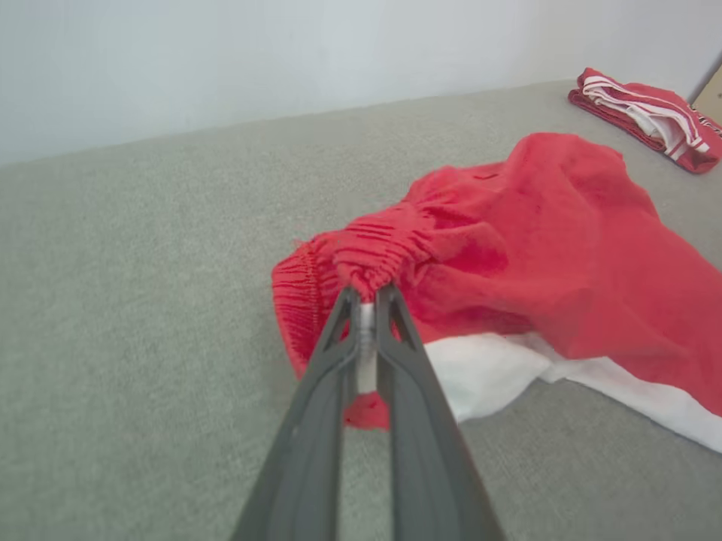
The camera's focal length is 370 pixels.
[request] If I'm looking through this camera, how far away is the spot at (688, 337)?
[reply] Roughly 21.8 cm.
[request] Does the camera see the spot at (592, 338) at a greater distance than the spot at (623, 58)?
[reply] nope
[request] Distance between the spot at (625, 253) and the spot at (222, 271) please
[reply] Roughly 25.0 cm in a straight line.
[request] Tell me how far into the scene the spot at (413, 55) sits, measured from the camera.
[reply] I'd estimate 56.2 cm.
[request] What depth would a depth sensor at the camera report for the spot at (625, 253)?
[reply] 22.6 cm, roughly.
[request] From the camera's point of view, is the spot at (604, 390) more than 8.9 cm away?
[reply] yep
[request] distance from the spot at (604, 390) to the spot at (623, 58)?
[reply] Just about 94.5 cm.
